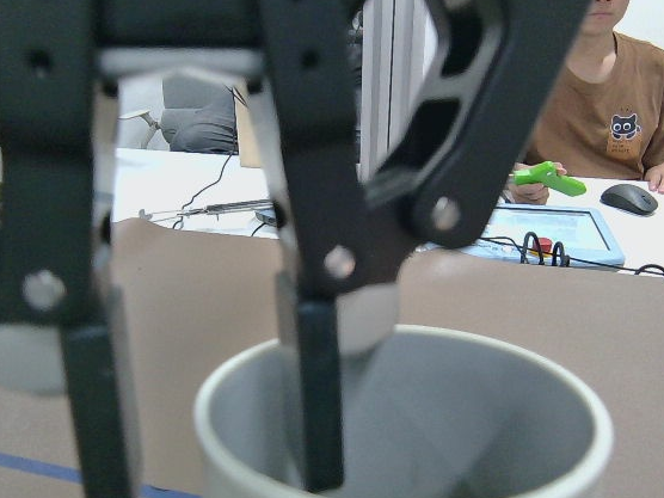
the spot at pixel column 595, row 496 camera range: 10.7 cm
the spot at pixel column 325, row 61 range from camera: 8.9 cm
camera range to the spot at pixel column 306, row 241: 10.0 cm
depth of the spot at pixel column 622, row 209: 108.5 cm
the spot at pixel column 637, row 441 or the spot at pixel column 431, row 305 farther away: the spot at pixel column 431, row 305
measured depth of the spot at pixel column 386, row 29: 55.4 cm
